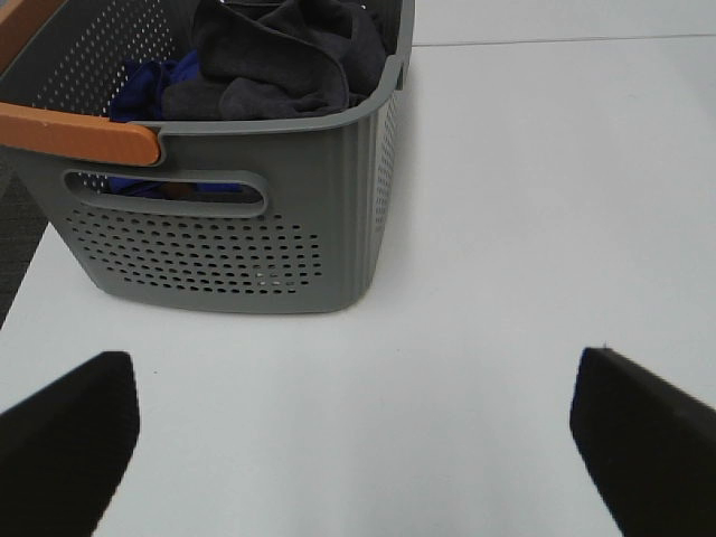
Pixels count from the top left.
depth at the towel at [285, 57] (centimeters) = 44.9
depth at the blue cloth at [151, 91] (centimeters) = 51.6
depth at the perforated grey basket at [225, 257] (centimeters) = 37.7
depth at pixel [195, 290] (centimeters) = 41.1
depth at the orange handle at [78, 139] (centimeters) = 29.4
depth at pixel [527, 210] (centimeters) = 50.2
